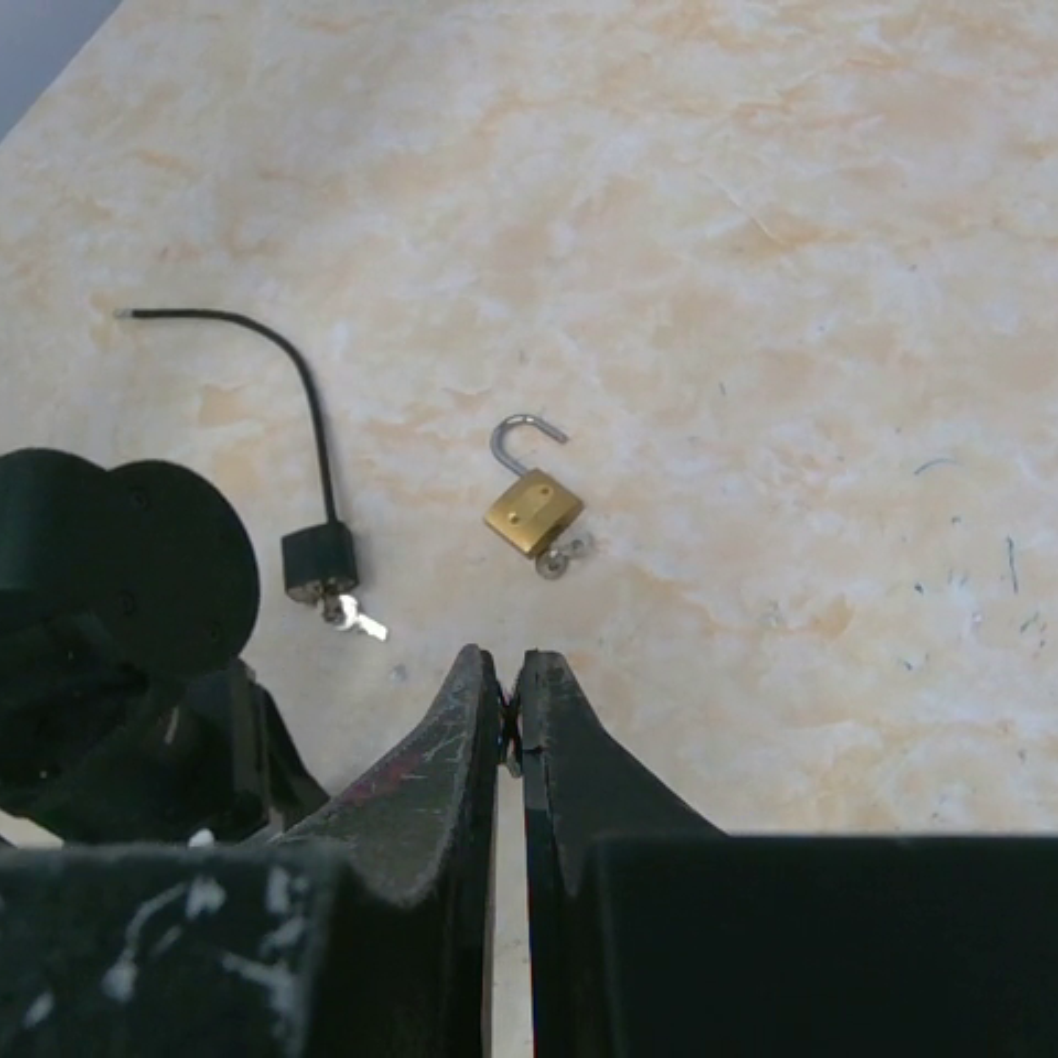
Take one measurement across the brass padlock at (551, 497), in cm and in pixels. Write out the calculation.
Physical span ≈ 3.8 cm
Edges: (502, 494), (581, 499)
Span in the image = √((581 - 502)² + (499 - 494)²) = 79 px
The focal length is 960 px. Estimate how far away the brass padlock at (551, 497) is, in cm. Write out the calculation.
Depth = focal length × physical span / span in the image = 960 × 3.8 / 79 = 46.2 cm
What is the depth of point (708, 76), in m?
0.55
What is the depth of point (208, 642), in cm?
23.6
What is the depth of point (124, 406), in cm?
55.6
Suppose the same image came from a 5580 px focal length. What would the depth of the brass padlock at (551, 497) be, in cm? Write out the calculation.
Depth = focal length × physical span / span in the image = 5580 × 3.8 / 79 = 268.4 cm
